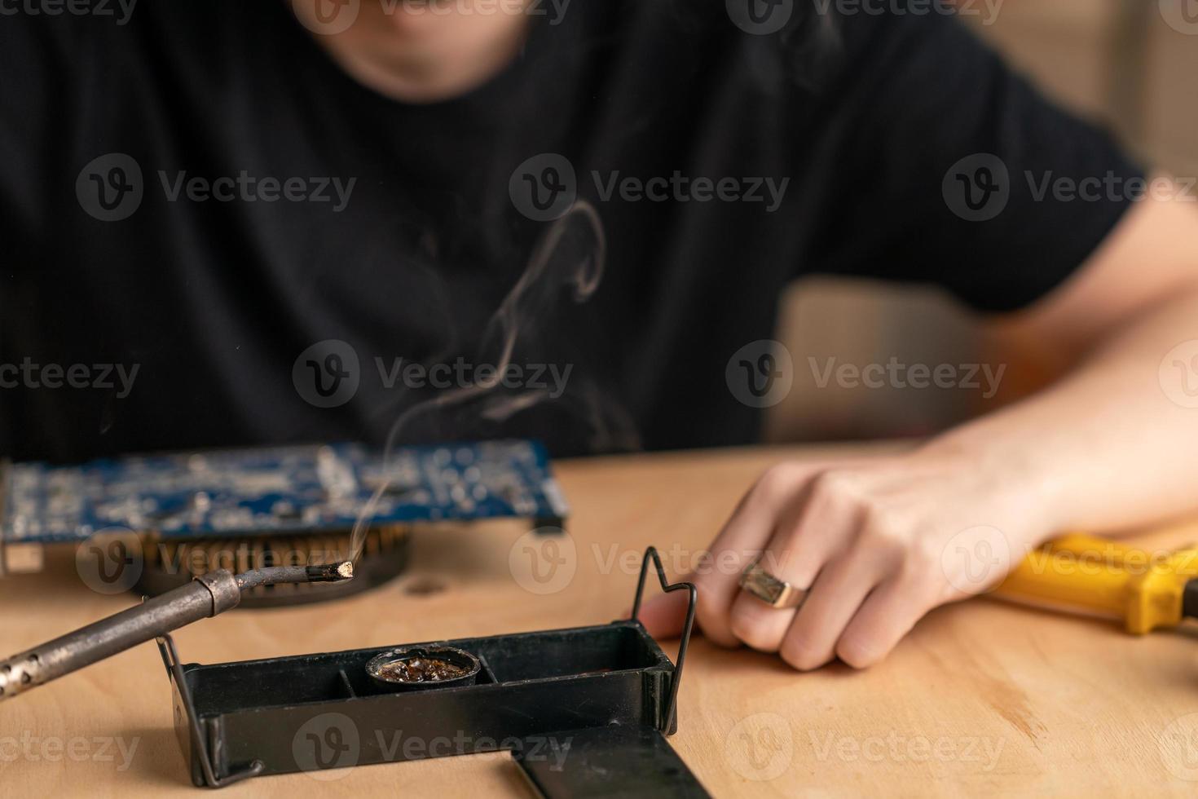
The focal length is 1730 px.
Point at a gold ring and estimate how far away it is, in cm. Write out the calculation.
Position in the image: (770, 587)
Edge pixels: (742, 571), (800, 604)
Span in the image = sqrt((800 - 742)^2 + (604 - 571)^2) = 67 px
Actual span: about 1.9 cm
Depth = focal length * actual span / span in the image = 1730 * 1.9 / 67 = 49.1 cm
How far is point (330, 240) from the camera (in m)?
0.701
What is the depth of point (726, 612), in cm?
49.3
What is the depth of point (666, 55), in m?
0.713
